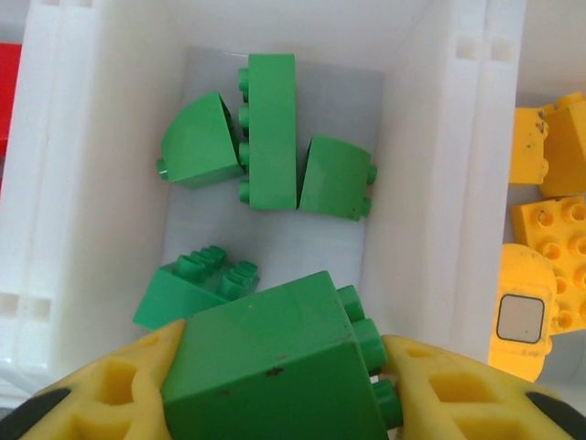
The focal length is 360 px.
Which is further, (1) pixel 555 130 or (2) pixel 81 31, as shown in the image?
(1) pixel 555 130

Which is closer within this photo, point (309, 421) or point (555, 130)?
point (309, 421)

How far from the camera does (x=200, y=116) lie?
5.67 inches

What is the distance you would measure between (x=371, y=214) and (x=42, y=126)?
0.13 metres

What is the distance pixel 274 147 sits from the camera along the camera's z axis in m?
0.14

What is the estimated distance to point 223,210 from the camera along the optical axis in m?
0.18

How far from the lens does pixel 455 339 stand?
100 mm

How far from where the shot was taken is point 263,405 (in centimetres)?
6.4

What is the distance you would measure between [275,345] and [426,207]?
0.06 metres

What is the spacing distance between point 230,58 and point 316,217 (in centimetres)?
8.7

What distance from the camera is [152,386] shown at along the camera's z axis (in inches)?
2.55

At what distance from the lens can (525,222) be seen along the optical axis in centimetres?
16.9

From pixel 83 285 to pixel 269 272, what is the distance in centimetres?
8.7

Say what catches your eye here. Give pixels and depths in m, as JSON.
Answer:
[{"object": "green brick", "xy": [261, 353], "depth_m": 0.069}]

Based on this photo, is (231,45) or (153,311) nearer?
(153,311)

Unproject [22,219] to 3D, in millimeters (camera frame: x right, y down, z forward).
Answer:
(-76, 1, 99)

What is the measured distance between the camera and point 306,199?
14.7cm

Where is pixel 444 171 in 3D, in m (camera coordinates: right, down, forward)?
(0.042, -0.013, 0.101)
